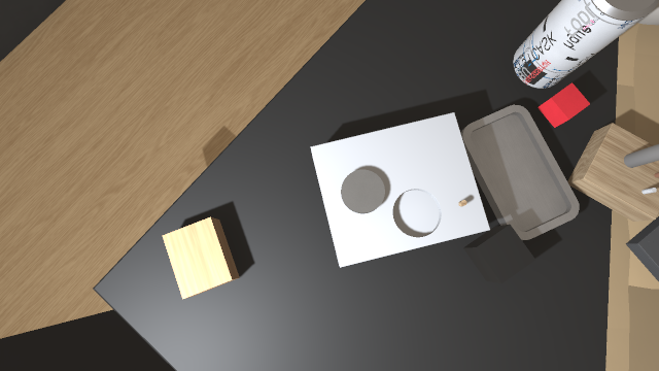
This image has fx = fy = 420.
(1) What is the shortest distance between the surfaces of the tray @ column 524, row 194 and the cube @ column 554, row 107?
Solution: 0.8 inches.
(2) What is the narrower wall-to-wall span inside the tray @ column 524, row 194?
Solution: 2.2 inches.
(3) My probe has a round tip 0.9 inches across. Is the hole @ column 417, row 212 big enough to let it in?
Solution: Yes.
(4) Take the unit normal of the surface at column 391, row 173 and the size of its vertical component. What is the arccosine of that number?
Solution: 0°.
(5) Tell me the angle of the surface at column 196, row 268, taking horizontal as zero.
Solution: 0°.
